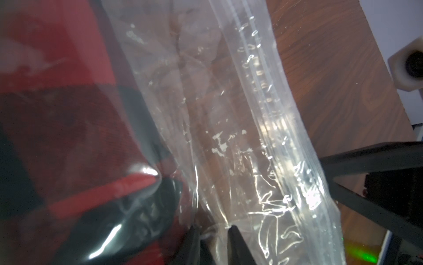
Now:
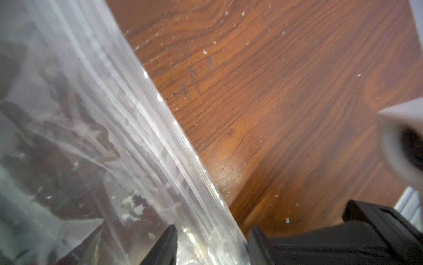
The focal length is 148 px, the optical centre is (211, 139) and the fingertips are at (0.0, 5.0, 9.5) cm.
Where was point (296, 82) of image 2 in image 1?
[320, 78]
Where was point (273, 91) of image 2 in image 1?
[307, 80]
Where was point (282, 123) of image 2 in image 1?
[314, 105]
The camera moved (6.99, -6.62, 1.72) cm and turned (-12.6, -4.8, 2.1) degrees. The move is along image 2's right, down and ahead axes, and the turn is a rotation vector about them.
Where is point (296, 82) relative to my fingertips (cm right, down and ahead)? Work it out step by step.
Same point in image 1: (320, 78)
Lens distortion: small
With the camera's turn undone = (320, 78) rotated by (12.6, 4.8, -2.1) degrees = (354, 23)
Disparity in y = 23 − 82 = -59 px
Pixels from centre = 23 − 139 = -116 px
Depth = (focal length × move down − pixels from centre × move ahead) ÷ disparity = (148 × (-6.62) − (-116) × 1.72) ÷ (-59) = (-979.76 − (-199.52)) ÷ (-59) = -780.24 ÷ (-59) = 13.2 cm
Right of the camera ≈ 7.6 cm
Down from the camera ≈ -4.8 cm
Offset = (right, down, depth) − fingertips = (7.6, -4.8, 13.2) − (0.0, 5.0, 9.5) = (7.6, -9.8, 3.7) cm
Between the fingers? no
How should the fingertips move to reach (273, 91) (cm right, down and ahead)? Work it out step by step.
Same point in image 1: (307, 80)
Lens distortion: small
With the camera's turn undone = (307, 80) rotated by (12.6, 4.8, -2.1) degrees = (337, 27)
Disparity in x = 337 − 273 = 64 px
Pixels from centre = 337 − 211 = 126 px
Depth = (focal length × move right − pixels from centre × move ahead) ÷ disparity = (148 × 6.99 − 126 × 1.72) ÷ 64 = (1034.52 − 216.72) ÷ 64 = 817.8 ÷ 64 = 12.8 cm
Right of the camera ≈ 5.4 cm
Down from the camera ≈ -3.8 cm
Offset = (right, down, depth) − fingertips = (5.4, -3.8, 12.8) − (0.0, 5.0, 9.5) = (5.4, -8.8, 3.3) cm
Between the fingers? no
